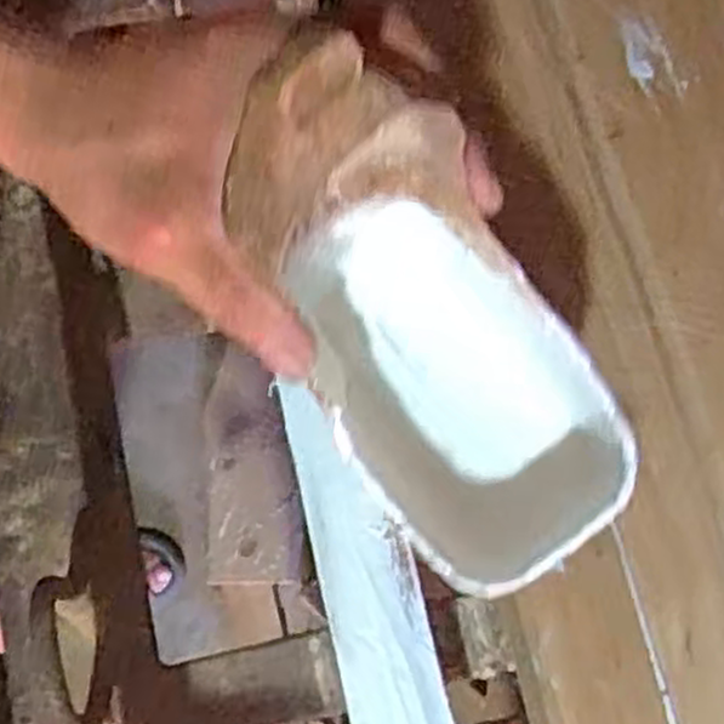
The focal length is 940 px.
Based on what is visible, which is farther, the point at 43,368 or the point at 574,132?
the point at 574,132

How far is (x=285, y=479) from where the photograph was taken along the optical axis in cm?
124.0

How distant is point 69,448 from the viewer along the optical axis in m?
0.50

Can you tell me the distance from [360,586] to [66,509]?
0.16 m

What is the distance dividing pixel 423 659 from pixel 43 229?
31.8cm

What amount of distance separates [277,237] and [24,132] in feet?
0.32

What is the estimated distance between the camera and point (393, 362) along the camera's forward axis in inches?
16.77

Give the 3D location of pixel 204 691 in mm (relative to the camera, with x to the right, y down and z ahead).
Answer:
(-94, 197, 558)

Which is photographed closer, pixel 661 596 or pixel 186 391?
pixel 661 596

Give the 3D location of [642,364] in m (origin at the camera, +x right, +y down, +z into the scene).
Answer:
(0.169, 0.002, 0.570)

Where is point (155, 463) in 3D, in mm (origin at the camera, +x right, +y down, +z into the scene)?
(-284, 141, 1294)

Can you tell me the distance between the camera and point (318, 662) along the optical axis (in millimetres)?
563

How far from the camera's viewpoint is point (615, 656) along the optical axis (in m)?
0.52

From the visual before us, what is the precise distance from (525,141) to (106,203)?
383 mm

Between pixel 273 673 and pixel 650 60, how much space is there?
46.3 centimetres

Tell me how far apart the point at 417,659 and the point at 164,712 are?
0.17m

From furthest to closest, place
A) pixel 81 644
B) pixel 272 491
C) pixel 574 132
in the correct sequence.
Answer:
1. pixel 272 491
2. pixel 574 132
3. pixel 81 644

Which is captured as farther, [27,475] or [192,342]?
[192,342]

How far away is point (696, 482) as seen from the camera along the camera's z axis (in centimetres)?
55.0

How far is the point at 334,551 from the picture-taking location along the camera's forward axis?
50.8cm

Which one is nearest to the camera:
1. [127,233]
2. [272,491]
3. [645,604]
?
[127,233]

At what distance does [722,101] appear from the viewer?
62.5cm

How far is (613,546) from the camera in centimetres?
53.3
